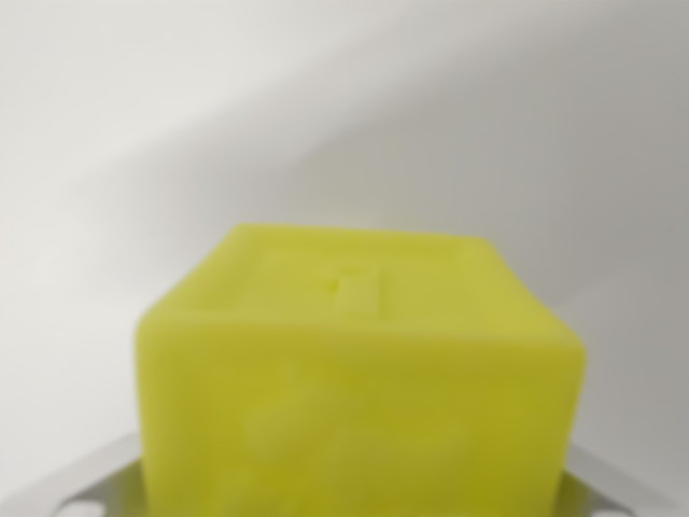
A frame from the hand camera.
The spot at pixel [297, 180] is at a depth of 16.1 cm.
The distance between the lens and the spot at pixel [36, 296] is 17.2 cm.
In camera coordinates, the spot at pixel [615, 346] has a depth of 17.6 cm.
The distance from the camera to the spot at pixel [90, 327] comes out to 17.5 cm.
The estimated distance from the spot at pixel [548, 112] to the spot at pixel [297, 180] is 7.4 cm.
